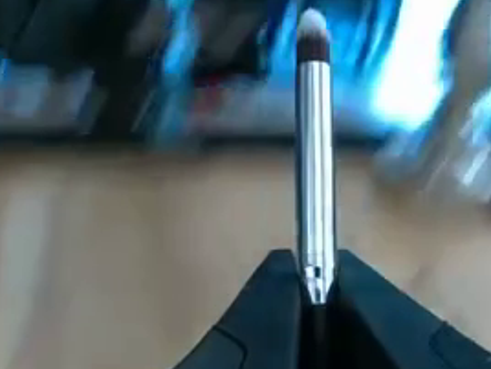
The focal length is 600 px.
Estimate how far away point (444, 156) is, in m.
0.537
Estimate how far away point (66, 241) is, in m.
0.414
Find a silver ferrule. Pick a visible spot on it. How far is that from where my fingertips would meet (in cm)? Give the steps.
Where the fingertips would meet: pixel (322, 280), depth ≈ 10.9 cm
Silver ferrule: pixel (314, 74), depth ≈ 10.1 cm
Forward = object depth - fingertip depth = 10.1 - 10.9 = -0.8 cm
Right of the fingertips ≈ -0.2 cm
Down from the fingertips ≈ -3.6 cm
Straight-line distance = sqrt(forward^2 + right^2 + down^2) = sqrt((-0.8)^2 + (-0.2)^2 + (-3.6)^2) = 3.7 cm
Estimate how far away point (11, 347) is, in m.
0.310
